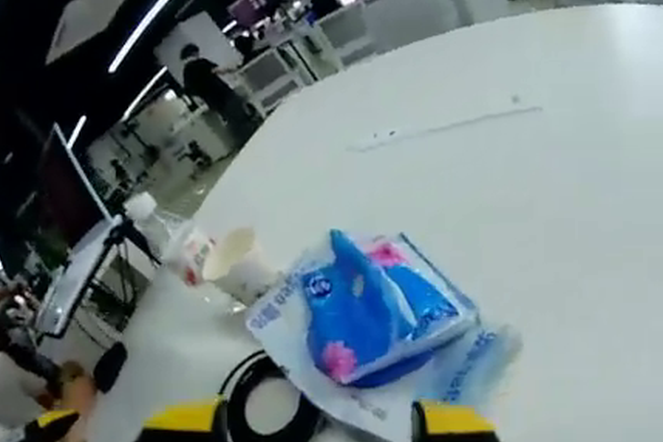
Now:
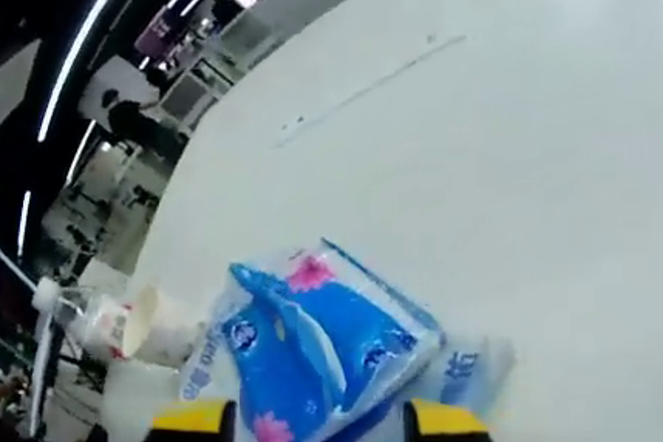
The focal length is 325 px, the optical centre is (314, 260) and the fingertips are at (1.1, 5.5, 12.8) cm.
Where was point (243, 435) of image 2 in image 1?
[304, 360]
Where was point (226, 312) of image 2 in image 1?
[307, 267]
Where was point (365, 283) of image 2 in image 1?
[428, 271]
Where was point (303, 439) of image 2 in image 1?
[365, 363]
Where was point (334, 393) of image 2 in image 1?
[403, 331]
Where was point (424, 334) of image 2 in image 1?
[464, 311]
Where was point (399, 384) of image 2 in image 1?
[443, 339]
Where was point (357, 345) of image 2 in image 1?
[419, 307]
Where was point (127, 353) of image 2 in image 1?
[207, 277]
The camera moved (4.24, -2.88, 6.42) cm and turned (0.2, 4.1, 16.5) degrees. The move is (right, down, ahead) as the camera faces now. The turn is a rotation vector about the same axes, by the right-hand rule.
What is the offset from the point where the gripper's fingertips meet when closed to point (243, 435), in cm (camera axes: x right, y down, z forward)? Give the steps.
Same point in image 1: (304, 360)
Lens distortion: too large to triangulate
Estimated depth ≈ 18.1 cm
Right of the camera ≈ -4.5 cm
Down from the camera ≈ 11.0 cm
Offset = (right, down, depth) - fingertips = (-4.5, 11.0, 18.1) - (1.1, 5.5, 12.8) = (-5.6, 5.5, 5.3) cm
Between the fingers? no
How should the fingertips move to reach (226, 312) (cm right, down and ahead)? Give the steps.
Same point in image 1: (307, 267)
Lens distortion: small
Corrected for the turn = (307, 267) rotated by (-0.2, -4.1, -16.5) degrees = (286, 273)
Shift in x = 286 - 226 = 60 px
Pixels from centre = 286 - 314 = -28 px
Depth = (focal length × move right - pixels from centre × move ahead) / shift = (325 × 4.24 - (-28) × 6.42) / 60 = (1378 - (-179.76)) / 60 = 1557.76 / 60 = 26.0 cm
Right of the camera ≈ -7.3 cm
Down from the camera ≈ 4.3 cm
Offset = (right, down, depth) - fingertips = (-7.3, 4.3, 26.0) - (1.1, 5.5, 12.8) = (-8.4, -1.2, 13.2) cm
Between the fingers? no
